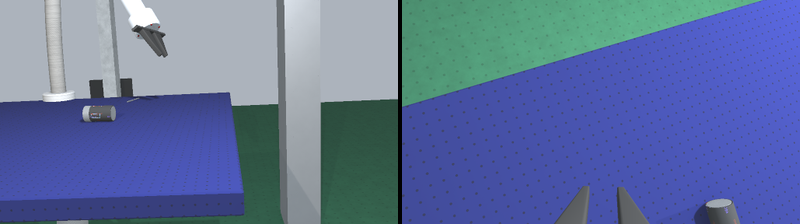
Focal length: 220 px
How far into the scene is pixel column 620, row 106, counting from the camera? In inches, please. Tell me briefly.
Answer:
The camera sees pixel column 620, row 106 at a depth of 11.9 inches.
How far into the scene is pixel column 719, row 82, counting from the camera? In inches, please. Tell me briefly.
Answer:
The camera sees pixel column 719, row 82 at a depth of 13.3 inches.
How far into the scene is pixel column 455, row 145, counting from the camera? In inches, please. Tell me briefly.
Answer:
The camera sees pixel column 455, row 145 at a depth of 10.2 inches.
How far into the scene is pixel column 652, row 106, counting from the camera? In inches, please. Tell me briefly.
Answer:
The camera sees pixel column 652, row 106 at a depth of 12.2 inches.
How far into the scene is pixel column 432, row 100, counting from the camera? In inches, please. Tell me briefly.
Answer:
The camera sees pixel column 432, row 100 at a depth of 10.4 inches.
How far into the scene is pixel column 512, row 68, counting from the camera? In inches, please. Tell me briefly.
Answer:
The camera sees pixel column 512, row 68 at a depth of 42.0 inches.
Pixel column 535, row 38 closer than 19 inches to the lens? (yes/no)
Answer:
No.
